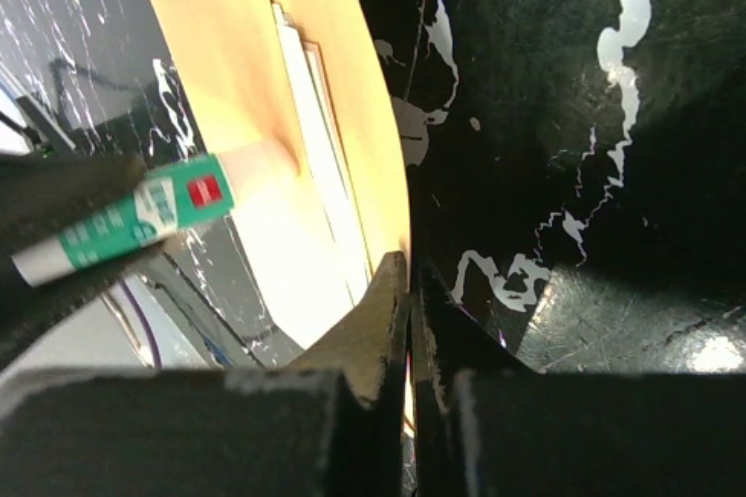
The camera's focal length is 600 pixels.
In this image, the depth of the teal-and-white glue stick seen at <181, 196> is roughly 17 cm.
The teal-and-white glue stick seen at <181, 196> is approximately 2 cm in width.
